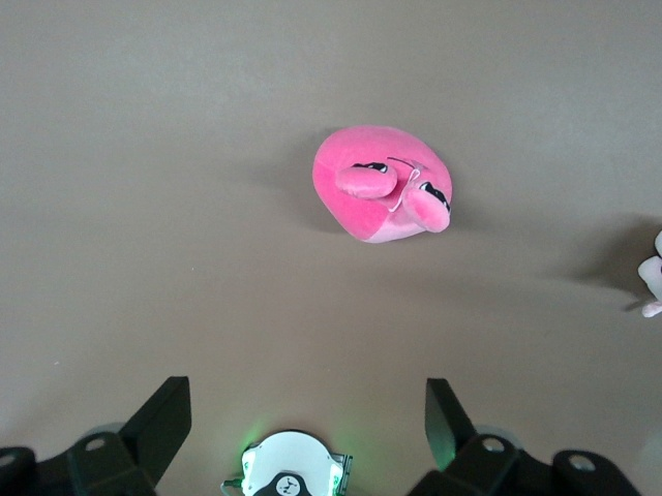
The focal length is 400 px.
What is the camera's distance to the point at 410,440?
27.57 inches

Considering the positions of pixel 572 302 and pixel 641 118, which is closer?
pixel 641 118

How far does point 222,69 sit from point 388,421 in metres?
0.616

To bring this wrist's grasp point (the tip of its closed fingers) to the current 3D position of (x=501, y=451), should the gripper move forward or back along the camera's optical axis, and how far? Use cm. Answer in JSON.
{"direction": "back", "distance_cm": 6.2}

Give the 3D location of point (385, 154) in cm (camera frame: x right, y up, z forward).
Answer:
(5.7, 10.8, 44.3)

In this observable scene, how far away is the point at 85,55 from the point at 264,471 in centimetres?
70.4

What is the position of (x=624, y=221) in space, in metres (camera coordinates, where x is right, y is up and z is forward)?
(0.422, 0.045, 0.578)

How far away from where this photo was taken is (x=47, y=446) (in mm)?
749

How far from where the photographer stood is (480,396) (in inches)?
26.28

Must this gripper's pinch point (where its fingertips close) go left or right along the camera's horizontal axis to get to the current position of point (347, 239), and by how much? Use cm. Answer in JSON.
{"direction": "right", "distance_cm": 3.0}

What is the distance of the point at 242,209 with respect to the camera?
60.5 centimetres

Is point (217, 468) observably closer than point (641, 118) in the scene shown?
No

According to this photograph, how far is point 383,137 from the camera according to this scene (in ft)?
1.548

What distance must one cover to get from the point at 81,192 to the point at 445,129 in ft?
1.812

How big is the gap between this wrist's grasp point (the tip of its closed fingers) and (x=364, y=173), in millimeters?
275

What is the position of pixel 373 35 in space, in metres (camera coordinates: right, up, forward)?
(0.053, 0.289, 0.530)

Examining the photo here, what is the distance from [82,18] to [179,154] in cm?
21.7

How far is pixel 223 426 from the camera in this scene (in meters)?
0.713

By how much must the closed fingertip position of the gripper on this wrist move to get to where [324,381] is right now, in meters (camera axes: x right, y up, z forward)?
(-0.006, -0.157, 0.513)

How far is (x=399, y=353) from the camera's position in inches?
25.79

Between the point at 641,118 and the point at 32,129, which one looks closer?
the point at 641,118

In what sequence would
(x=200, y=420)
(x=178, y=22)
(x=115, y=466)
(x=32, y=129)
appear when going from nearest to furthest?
(x=115, y=466) < (x=178, y=22) < (x=32, y=129) < (x=200, y=420)

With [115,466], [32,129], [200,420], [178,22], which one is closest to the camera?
[115,466]

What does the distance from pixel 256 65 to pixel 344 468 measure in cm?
68.6

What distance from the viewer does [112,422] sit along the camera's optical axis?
725mm

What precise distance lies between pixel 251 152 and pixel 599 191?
19.76 inches

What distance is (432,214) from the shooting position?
1.301 feet
